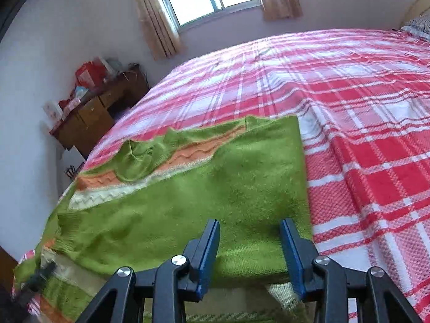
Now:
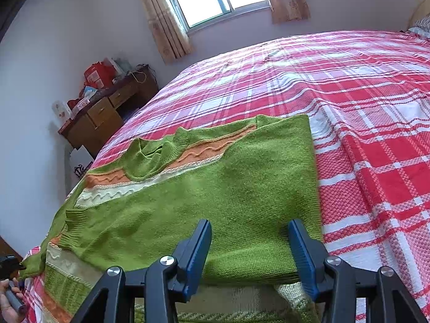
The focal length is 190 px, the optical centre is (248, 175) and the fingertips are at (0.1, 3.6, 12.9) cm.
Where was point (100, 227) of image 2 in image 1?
[93, 230]
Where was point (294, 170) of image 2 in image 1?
[283, 171]
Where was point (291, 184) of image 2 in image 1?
[280, 186]
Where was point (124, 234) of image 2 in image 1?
[117, 237]
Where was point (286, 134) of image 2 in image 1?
[275, 135]
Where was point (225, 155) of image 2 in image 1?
[215, 157]
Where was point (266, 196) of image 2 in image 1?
[255, 198]
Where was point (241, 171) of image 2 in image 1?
[231, 173]
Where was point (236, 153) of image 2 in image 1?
[226, 155]
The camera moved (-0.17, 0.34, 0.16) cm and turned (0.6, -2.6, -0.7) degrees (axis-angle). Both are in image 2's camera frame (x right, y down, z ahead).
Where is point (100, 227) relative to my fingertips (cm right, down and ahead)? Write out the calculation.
Same point in image 1: (93, 230)
Lens distortion: too large to triangulate
Depth by eye ≈ 18.4 cm
Right of the camera ≈ -19.4 cm
Down from the camera ≈ 6.8 cm
From the fingertips = (right, down, depth) − fingertips = (-19.4, 6.8, 18.4) − (0.1, 3.6, 12.9) = (-19.5, 3.2, 5.5) cm
Between the fingers? no
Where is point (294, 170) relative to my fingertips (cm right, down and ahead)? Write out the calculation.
Same point in image 1: (283, 171)
Lens distortion: small
With the camera's turn undone = (283, 171) rotated by (-0.6, 2.6, 0.7) degrees = (292, 173)
Shift in y = 173 − 170 = 3 px, too small to triangulate
Depth by eye ≈ 14.5 cm
Right of the camera = (x − centre x) × depth ÷ focal length = (294 − 248) × 14.5 ÷ 190 = 3.5 cm
Down from the camera = (y − centre y) × depth ÷ focal length = (170 − 175) × 14.5 ÷ 190 = -0.4 cm
From the fingertips = (right, down, depth) − fingertips = (3.5, -0.4, 14.5) − (0.1, 3.6, 12.9) = (3.4, -4.0, 1.6) cm
Between the fingers? no
